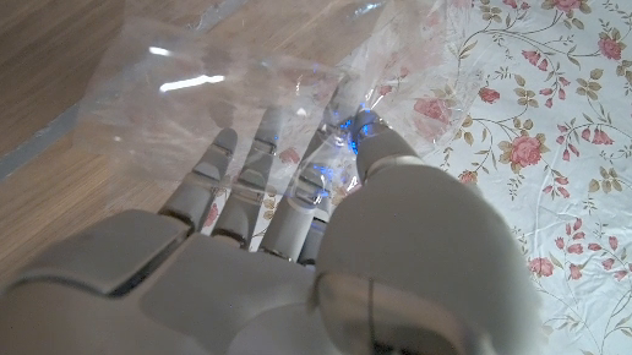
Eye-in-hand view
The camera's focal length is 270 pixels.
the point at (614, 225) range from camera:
21 inches.
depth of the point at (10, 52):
6 inches.
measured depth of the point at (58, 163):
9 inches.
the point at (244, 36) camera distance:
11 inches.
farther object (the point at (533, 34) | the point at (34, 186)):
The point at (533, 34).
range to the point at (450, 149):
21 inches.
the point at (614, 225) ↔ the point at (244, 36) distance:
27 inches.
